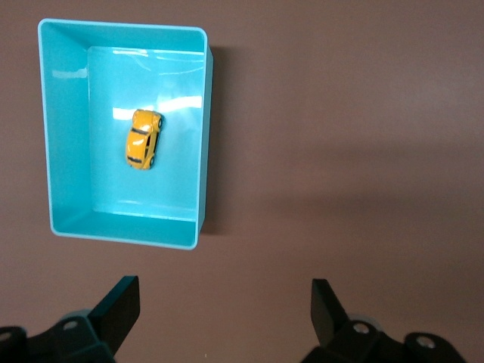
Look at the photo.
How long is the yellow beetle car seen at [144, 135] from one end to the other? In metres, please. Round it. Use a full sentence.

The longest measurement of the yellow beetle car seen at [144, 135] is around 0.10 m.

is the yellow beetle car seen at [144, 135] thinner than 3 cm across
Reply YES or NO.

NO

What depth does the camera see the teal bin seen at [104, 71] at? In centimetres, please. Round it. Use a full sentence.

The teal bin seen at [104, 71] appears at a camera distance of 51 cm.

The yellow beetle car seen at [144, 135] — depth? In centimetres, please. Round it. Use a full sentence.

The range from the camera to the yellow beetle car seen at [144, 135] is 50 cm.

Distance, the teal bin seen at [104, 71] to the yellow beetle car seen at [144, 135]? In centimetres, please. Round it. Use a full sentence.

The vector from the teal bin seen at [104, 71] to the yellow beetle car seen at [144, 135] has a length of 14 cm.

